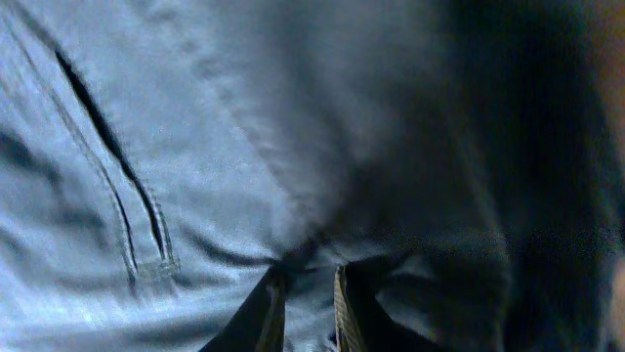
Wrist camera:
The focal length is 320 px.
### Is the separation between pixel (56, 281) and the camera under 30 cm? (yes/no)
Yes.

